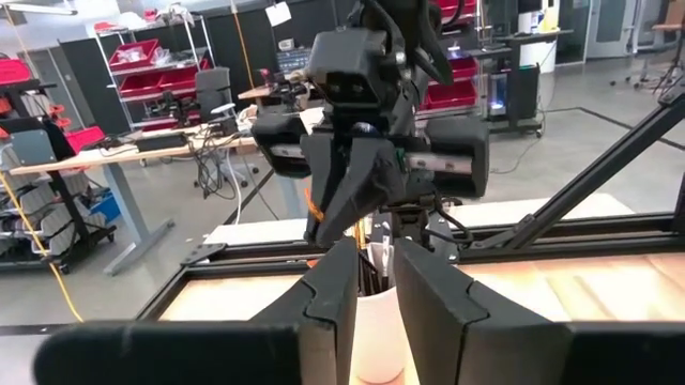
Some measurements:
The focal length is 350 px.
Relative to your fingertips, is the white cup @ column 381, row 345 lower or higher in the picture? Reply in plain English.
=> In the picture, the white cup @ column 381, row 345 appears lower than the fingertips.
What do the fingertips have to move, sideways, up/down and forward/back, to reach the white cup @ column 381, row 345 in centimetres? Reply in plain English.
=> 2.2 cm to the right, 18.0 cm down and 15.2 cm forward.
